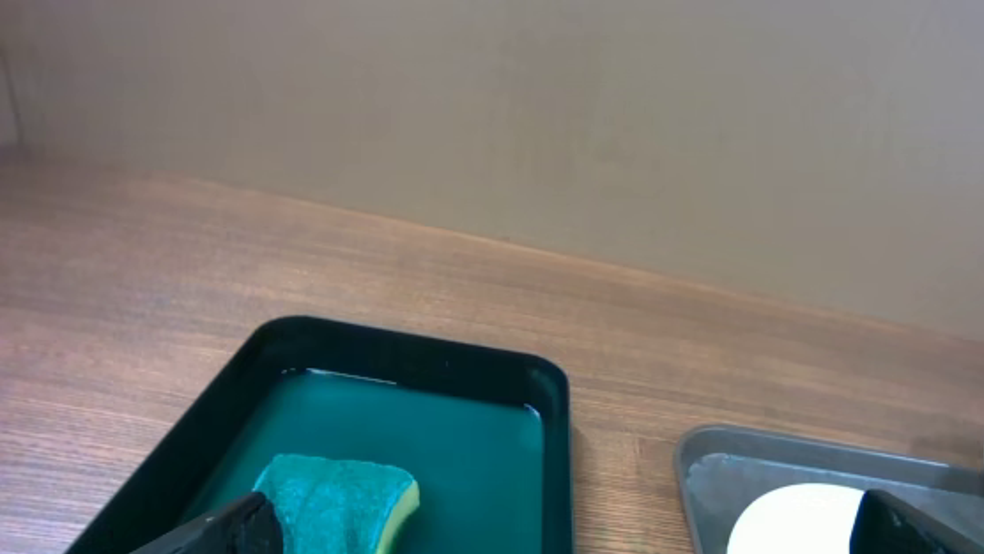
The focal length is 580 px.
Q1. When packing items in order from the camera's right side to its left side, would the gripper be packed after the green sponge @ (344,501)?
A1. no

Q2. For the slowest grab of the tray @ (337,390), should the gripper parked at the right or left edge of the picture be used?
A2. right

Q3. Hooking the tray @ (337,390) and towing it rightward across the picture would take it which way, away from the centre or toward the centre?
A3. toward the centre

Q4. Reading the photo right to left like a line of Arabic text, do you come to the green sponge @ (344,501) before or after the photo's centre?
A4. after

